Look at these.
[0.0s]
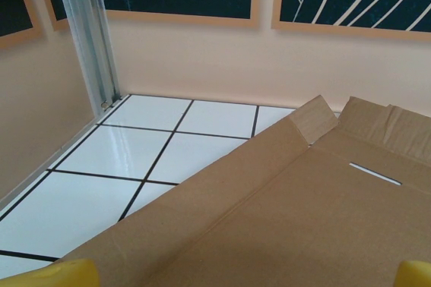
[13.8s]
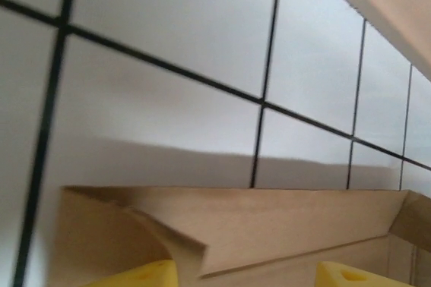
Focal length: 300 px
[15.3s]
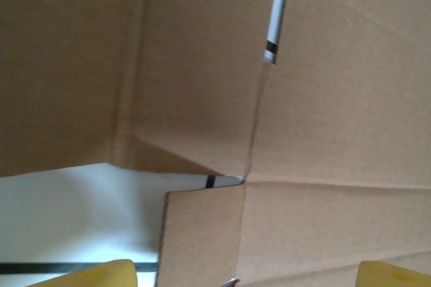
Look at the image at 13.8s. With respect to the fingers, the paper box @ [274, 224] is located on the right.
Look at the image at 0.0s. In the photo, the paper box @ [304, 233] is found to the right of the gripper.
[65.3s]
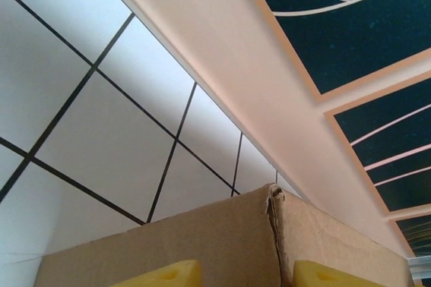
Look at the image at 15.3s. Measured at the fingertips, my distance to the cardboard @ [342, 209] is 10.2 cm.
